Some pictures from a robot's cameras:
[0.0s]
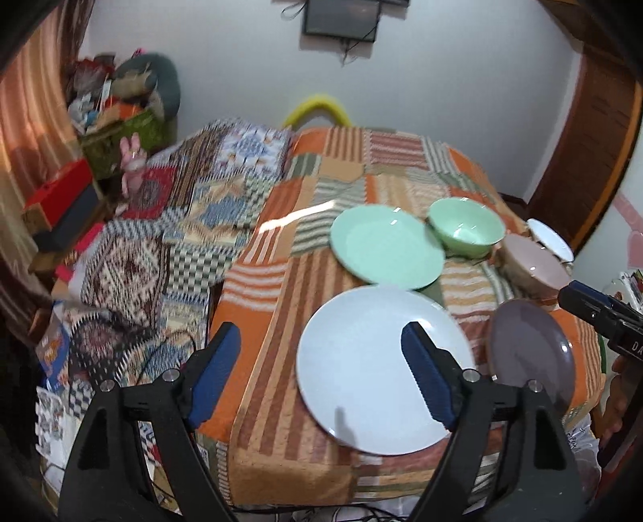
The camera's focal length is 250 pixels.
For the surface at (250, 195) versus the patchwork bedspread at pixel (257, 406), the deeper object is the surface at (250, 195).
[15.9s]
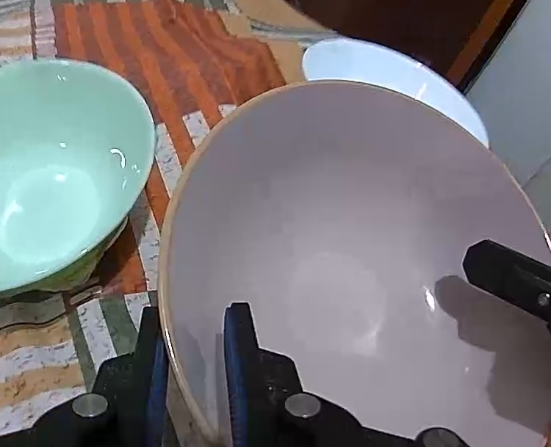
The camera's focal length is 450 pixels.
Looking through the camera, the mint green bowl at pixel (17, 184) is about 227 mm away.
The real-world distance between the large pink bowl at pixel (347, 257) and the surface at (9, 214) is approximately 180 mm.
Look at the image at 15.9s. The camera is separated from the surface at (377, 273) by 192 mm.
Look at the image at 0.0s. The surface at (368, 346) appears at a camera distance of 251 mm.
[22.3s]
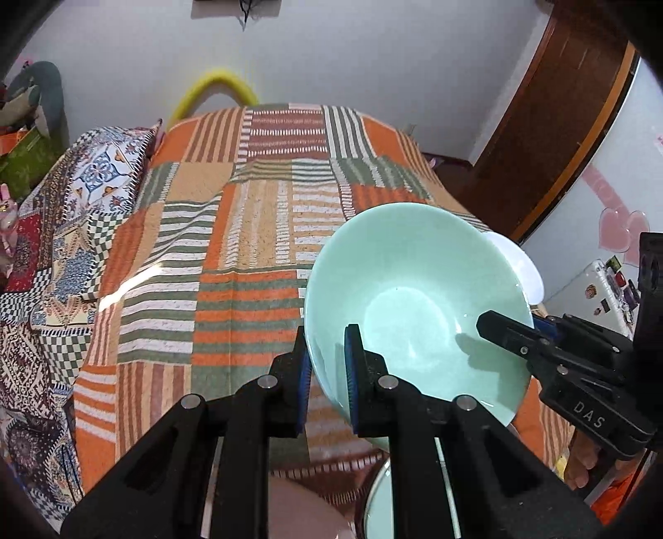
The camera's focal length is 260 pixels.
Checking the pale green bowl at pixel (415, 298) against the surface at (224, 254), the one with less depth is the pale green bowl at pixel (415, 298).
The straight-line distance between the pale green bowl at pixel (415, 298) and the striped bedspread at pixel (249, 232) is 243 mm.
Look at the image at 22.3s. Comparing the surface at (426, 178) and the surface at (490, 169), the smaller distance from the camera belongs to the surface at (426, 178).
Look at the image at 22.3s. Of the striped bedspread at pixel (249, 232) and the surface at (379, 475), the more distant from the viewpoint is the striped bedspread at pixel (249, 232).
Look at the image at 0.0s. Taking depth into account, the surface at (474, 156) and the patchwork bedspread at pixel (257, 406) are 2114 mm apart.
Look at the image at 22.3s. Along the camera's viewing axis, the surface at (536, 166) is 1353 mm out.
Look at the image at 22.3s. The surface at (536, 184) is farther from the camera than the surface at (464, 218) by 900 mm.
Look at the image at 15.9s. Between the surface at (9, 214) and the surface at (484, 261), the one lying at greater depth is the surface at (9, 214).
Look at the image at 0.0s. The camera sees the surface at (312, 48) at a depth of 1017 mm.
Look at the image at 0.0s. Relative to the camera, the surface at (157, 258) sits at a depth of 462 mm.
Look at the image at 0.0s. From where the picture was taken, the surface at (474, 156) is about 1581 mm away.
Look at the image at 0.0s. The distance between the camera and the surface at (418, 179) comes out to 591 mm.
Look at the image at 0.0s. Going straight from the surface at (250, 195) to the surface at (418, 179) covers 430 mm.
